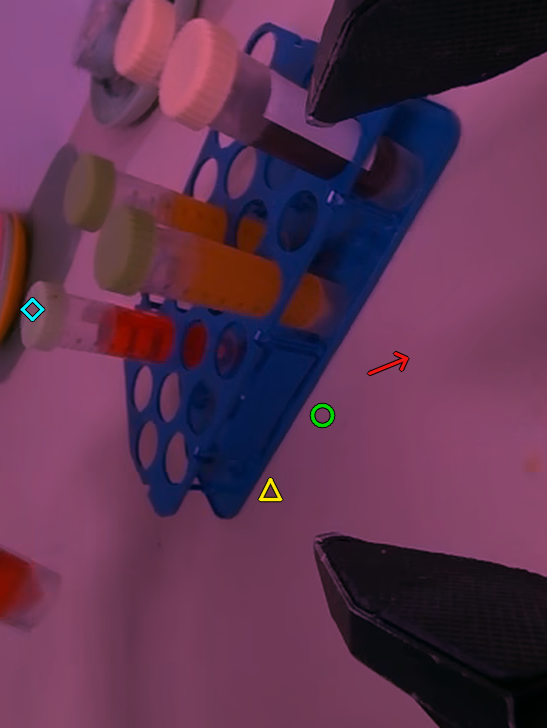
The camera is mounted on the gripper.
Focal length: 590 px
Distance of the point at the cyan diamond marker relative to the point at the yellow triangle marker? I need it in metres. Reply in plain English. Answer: The estimated distance from the point at the cyan diamond marker to the point at the yellow triangle marker is 0.154 meters.
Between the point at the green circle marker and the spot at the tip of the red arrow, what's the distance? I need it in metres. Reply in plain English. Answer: Taking depth into account, the point at the green circle marker and the spot at the tip of the red arrow are 0.058 meters apart.
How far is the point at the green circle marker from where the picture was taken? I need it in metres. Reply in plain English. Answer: The point at the green circle marker is at a depth of 0.298 meters.
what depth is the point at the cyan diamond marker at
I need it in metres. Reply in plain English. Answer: The point at the cyan diamond marker sits 0.304 meters from the camera.
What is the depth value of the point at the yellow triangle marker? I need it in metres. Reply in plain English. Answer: Looking through the camera, the point at the yellow triangle marker is about 0.321 meters away.
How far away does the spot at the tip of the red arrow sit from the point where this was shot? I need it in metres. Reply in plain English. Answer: Looking through the camera, the spot at the tip of the red arrow is about 0.261 meters away.
